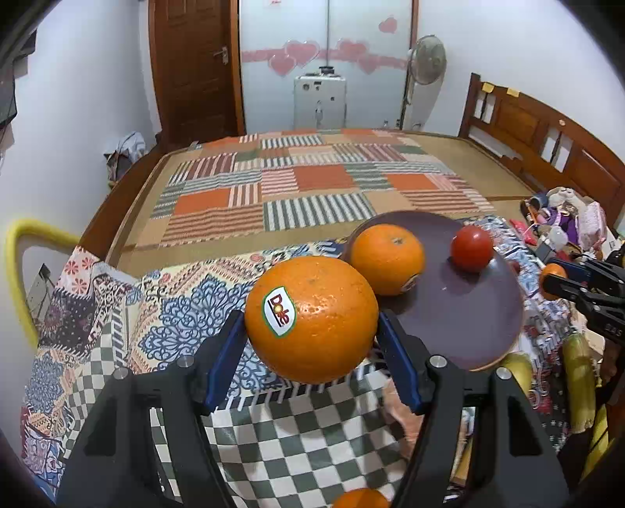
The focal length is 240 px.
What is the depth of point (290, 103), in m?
1.706
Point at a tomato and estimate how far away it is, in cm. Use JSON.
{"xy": [472, 244], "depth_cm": 19.8}
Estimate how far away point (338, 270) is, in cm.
11.1
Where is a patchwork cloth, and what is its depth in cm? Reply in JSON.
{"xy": [270, 182], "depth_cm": 72.9}
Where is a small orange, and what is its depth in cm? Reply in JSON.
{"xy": [387, 253], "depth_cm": 17.7}
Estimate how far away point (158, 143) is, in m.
0.922
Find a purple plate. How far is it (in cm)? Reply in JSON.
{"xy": [467, 318], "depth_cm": 18.0}
